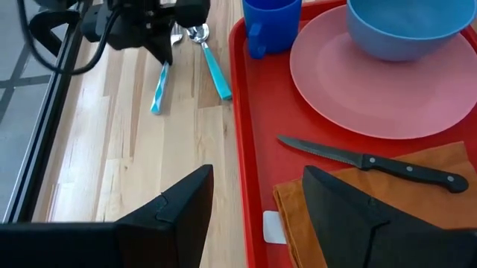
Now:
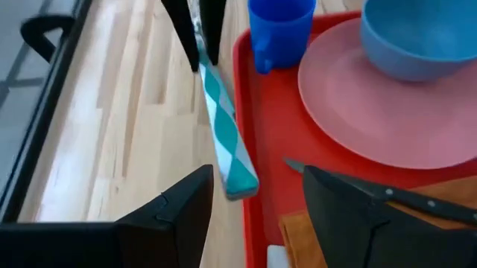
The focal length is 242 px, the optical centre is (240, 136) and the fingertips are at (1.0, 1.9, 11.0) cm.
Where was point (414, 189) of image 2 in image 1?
[396, 157]
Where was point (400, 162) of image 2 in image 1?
[386, 134]
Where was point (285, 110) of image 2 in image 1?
[277, 91]
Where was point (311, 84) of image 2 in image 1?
[303, 67]
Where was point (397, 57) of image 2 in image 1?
[382, 39]
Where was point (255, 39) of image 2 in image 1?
[249, 26]
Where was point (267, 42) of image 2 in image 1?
[260, 29]
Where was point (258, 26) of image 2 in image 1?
[251, 14]
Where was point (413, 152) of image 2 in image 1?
[396, 124]
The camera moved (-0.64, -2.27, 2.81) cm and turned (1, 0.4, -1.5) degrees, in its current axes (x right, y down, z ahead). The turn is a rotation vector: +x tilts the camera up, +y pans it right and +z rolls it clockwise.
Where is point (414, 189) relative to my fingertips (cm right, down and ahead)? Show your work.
In image 1: (396, 157)
Lens distortion: small
Without the rotation = (396, 157) rotated by (-1, -0.4, 1.5) degrees = (393, 165)
Shift in y = 165 - 189 = -24 px
Pixels from centre = 165 - 136 = 29 px
Depth = (focal length * move down - pixels from centre * move ahead) / shift = (242 * (-2.27) - 29 * 2.81) / (-24) = (-549.34 - 81.49) / (-24) = -630.83 / (-24) = 26.3 cm
Right of the camera ≈ 19.2 cm
Down from the camera ≈ 5.9 cm
Offset = (right, down, depth) - fingertips = (19.2, 5.9, 26.3) - (1.0, 1.9, 11.0) = (18.2, 4.0, 15.3) cm
Between the fingers? no
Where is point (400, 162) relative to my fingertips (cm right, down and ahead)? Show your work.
In image 1: (386, 134)
Lens distortion: small
Without the rotation = (386, 134) rotated by (-1, -0.4, 1.5) degrees = (384, 142)
Shift in y = 142 - 162 = -20 px
Pixels from centre = 142 - 136 = 6 px
Depth = (focal length * move down - pixels from centre * move ahead) / shift = (242 * (-2.27) - 6 * 2.81) / (-20) = (-549.34 - 16.86) / (-20) = -566.2 / (-20) = 28.3 cm
Right of the camera ≈ 19.0 cm
Down from the camera ≈ 3.1 cm
Offset = (right, down, depth) - fingertips = (19.0, 3.1, 28.3) - (1.0, 1.9, 11.0) = (18.0, 1.2, 17.3) cm
Between the fingers? no
